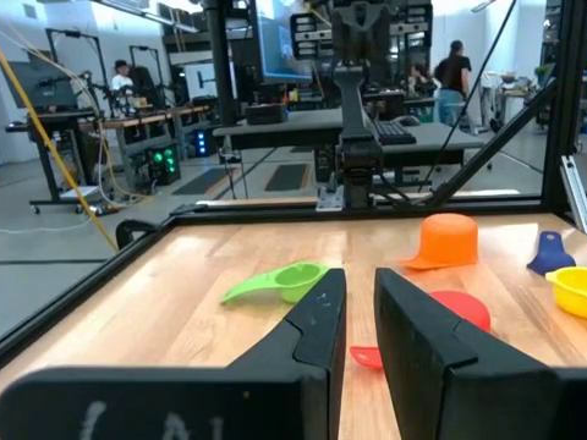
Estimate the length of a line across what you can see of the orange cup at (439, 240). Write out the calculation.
Physical size ≈ 7.7 cm
Opposite edges: (439, 214), (439, 267)
Apparent size = 267 − 214 = 53 px
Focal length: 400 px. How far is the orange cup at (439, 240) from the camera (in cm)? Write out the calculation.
Depth = focal length × physical size ÷ apparent size = 400 × 7.7 ÷ 53 = 58.1 cm
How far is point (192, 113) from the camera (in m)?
6.017
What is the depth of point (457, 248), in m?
0.549
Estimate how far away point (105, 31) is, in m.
5.194
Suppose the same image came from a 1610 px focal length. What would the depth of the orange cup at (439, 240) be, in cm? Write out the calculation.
Depth = focal length × physical size ÷ apparent size = 1610 × 7.7 ÷ 53 = 233.9 cm
